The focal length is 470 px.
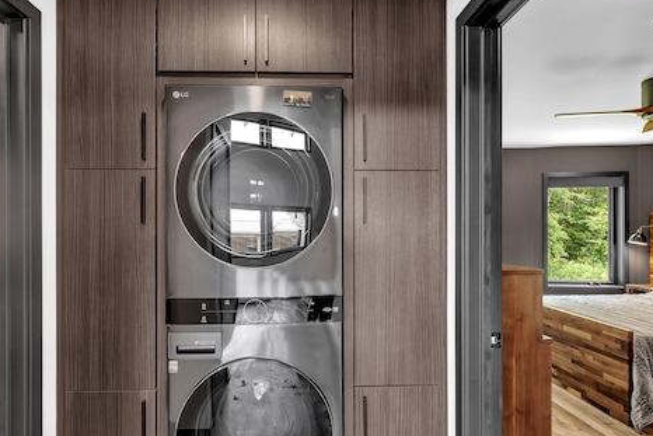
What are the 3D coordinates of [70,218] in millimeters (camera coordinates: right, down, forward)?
(-1011, 0, 1815)

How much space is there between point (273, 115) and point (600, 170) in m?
5.71

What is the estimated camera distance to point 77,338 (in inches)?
71.1

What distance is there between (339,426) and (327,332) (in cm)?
38

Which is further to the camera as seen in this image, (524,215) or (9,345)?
(524,215)

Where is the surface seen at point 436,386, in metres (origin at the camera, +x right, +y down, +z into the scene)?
(0.44, 0.68, 1.92)

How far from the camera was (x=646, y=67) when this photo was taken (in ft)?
10.7

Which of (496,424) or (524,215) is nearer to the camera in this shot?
(496,424)

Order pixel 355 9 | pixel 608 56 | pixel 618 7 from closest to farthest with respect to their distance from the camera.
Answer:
pixel 355 9, pixel 618 7, pixel 608 56

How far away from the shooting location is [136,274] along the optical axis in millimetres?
1830

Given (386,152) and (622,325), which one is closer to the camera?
(386,152)

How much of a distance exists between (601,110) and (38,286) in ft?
15.1

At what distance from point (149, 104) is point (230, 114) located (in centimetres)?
33

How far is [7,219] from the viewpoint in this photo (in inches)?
63.7

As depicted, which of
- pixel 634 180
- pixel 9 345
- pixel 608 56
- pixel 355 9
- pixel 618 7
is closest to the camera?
pixel 9 345

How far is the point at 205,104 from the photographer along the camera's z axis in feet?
6.04

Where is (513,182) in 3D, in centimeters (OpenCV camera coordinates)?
(240, -45, 629)

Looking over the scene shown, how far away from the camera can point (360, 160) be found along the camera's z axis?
75.8 inches

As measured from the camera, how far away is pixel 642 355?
328 centimetres

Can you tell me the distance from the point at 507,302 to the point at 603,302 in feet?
9.02

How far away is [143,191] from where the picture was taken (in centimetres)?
184

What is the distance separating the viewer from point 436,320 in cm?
194

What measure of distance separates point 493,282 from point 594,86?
8.47ft
